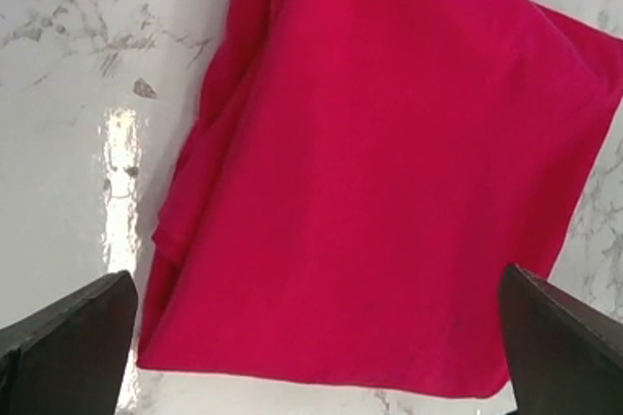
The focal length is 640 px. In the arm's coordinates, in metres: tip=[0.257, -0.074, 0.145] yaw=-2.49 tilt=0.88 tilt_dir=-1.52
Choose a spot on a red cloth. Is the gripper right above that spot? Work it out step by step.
Red cloth: at (403, 119)
Spot straight below the gripper: (127, 196)
Offset right in the picture ~ 0.121 m
Offset up in the picture ~ 0.028 m
Picture right, in the arm's axes = (cos(yaw), sin(yaw)) = (cos(-2.49), sin(-2.49)) = (-0.795, -0.606)
Picture up, in the arm's axes = (-sin(yaw), cos(yaw)) = (0.606, -0.795)
Move = offset right * picture right + offset up * picture up = 0.121 * (-0.795, -0.606) + 0.028 * (0.606, -0.795) = (-0.079, -0.096) m
Target = tip + move = (0.257, -0.074) + (-0.079, -0.096) = (0.178, -0.170) m
Length of the move = sqrt((-0.079)**2 + (-0.096)**2) = 0.124 m
Lined up (within 0.02 m)? 0.124 >= 0.02, so no
